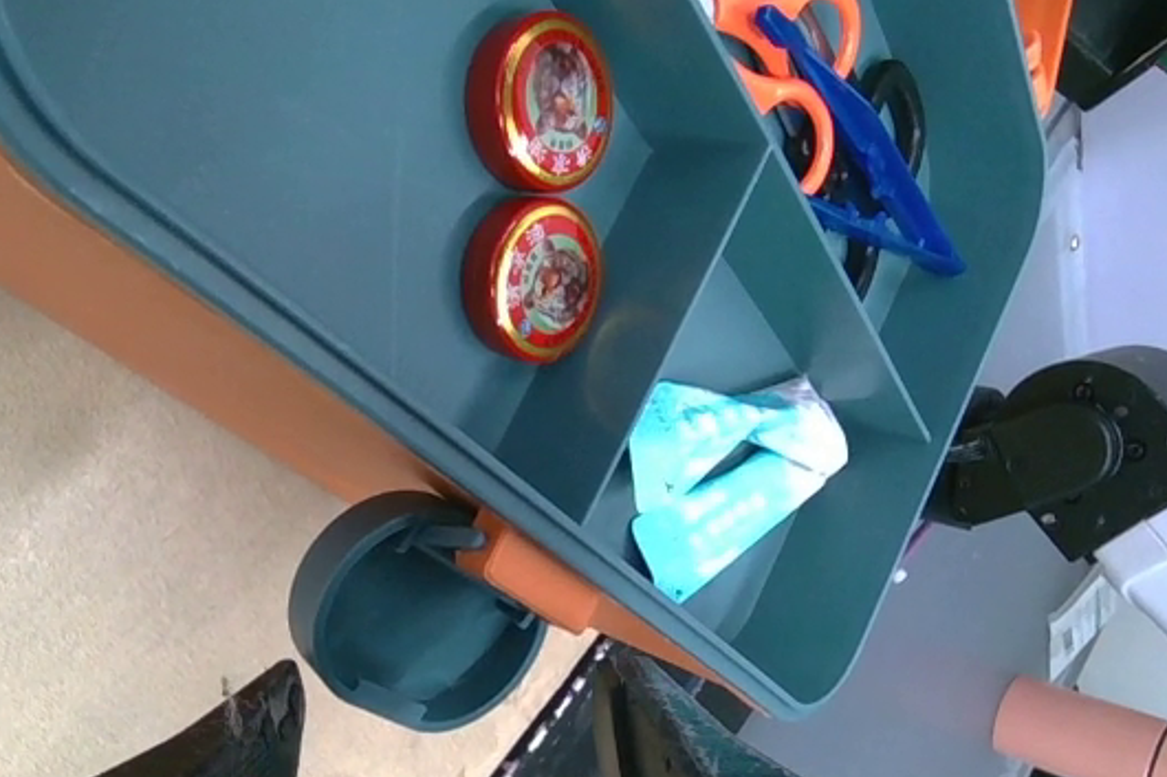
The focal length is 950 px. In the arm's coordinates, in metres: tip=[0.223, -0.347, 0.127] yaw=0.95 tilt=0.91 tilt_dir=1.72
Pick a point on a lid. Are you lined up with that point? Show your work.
Lid: pixel (417, 643)
Going straight down, the gripper lands at: (424, 658)
Gap right in the image ≈ -0.002 m
Gap up in the image ≈ 0.004 m
Image right, in the arm's axes = (cos(yaw), sin(yaw)) = (cos(0.95), sin(0.95)) = (0.582, 0.813)
Image up, in the arm's axes = (-sin(yaw), cos(yaw)) = (-0.813, 0.582)
Move = gap right · image right + gap up · image up = -0.002 · (0.582, 0.813) + 0.004 · (-0.813, 0.582) = (-0.004, 0.001) m
New position = tip + move = (0.223, -0.347) + (-0.004, 0.001) = (0.219, -0.346) m
Length of the move = √((-0.004)² + 0.001²) = 0.004 m
Lined up (within 0.02 m)? 0.004 < 0.02, so yes
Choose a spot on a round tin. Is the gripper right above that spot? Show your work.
Round tin: pixel (540, 97)
Going straight down, the gripper lands at: (424, 658)
Gap right in the image ≈ 0.017 m
Gap up in the image ≈ 0.087 m
Image right, in the arm's axes = (cos(yaw), sin(yaw)) = (cos(0.95), sin(0.95)) = (0.582, 0.813)
Image up, in the arm's axes = (-sin(yaw), cos(yaw)) = (-0.813, 0.582)
Move = gap right · image right + gap up · image up = 0.017 · (0.582, 0.813) + 0.087 · (-0.813, 0.582) = (-0.061, 0.064) m
New position = tip + move = (0.223, -0.347) + (-0.061, 0.064) = (0.162, -0.283) m
Length of the move = √((-0.061)² + 0.064²) = 0.088 m
Lined up (within 0.02 m)? 0.088 ≥ 0.02, so no
